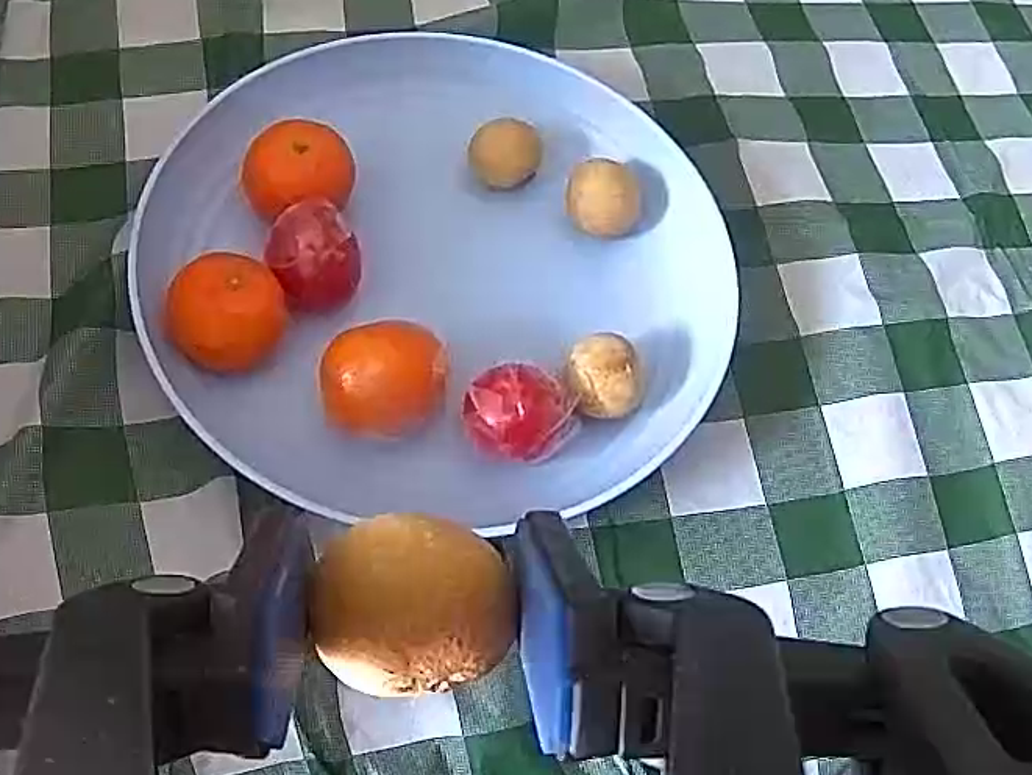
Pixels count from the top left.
Q: If a depth cutoff kept only the closer of the brown-yellow round fruit at pixel <412, 605> and the large orange fruit at pixel <220, 302>, would the brown-yellow round fruit at pixel <412, 605> be kept?
A: Yes
Q: Going sideways from the left border of the picture to the large orange fruit at pixel <220, 302>, would the path cross the brown-yellow round fruit at pixel <412, 605>'s horizontal position?
A: No
Q: If the large orange fruit at pixel <220, 302> were nudged slightly rightward in the image, would it get farther sideways from the brown-yellow round fruit at pixel <412, 605>?
A: No
